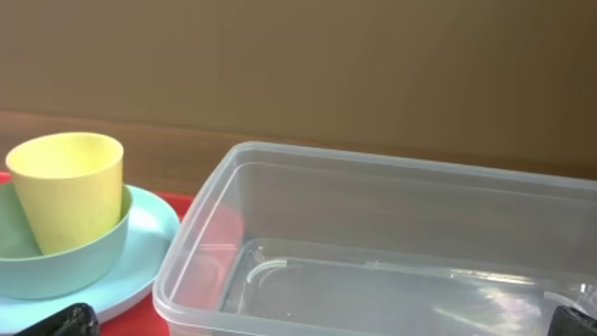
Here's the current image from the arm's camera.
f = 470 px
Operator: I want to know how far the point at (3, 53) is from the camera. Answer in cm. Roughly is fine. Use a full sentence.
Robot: From the lens, the point at (3, 53) is about 61 centimetres away.
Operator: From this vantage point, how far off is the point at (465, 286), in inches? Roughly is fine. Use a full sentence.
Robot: The camera sees the point at (465, 286) at a depth of 15 inches.
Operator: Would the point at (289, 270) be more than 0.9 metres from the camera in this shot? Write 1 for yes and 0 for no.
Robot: 0
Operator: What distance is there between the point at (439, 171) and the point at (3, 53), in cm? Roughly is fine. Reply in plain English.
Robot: Straight-line distance, the point at (439, 171) to the point at (3, 53): 57 centimetres.
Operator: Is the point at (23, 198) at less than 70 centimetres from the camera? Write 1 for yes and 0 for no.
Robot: 1
